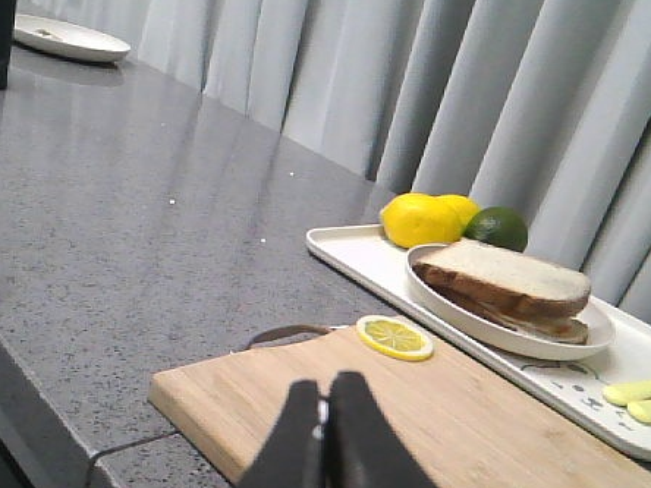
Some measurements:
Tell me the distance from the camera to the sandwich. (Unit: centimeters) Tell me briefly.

About 60.6 centimetres from the camera.

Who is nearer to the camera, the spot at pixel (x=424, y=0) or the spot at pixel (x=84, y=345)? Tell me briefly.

Closer: the spot at pixel (x=84, y=345)

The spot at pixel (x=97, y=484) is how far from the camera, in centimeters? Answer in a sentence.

The spot at pixel (x=97, y=484) sits about 35.2 centimetres away.

